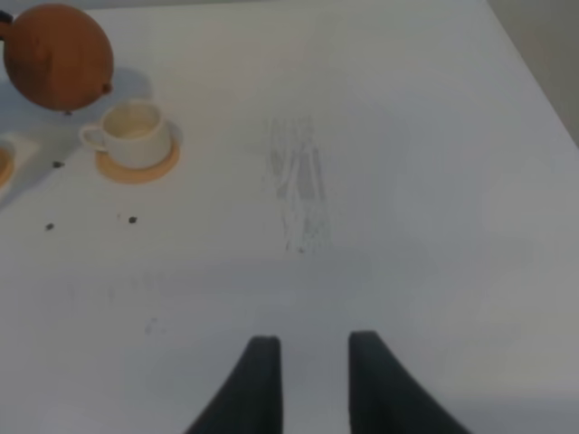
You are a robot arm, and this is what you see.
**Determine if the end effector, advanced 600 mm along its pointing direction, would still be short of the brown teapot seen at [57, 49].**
No

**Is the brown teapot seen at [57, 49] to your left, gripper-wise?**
Yes

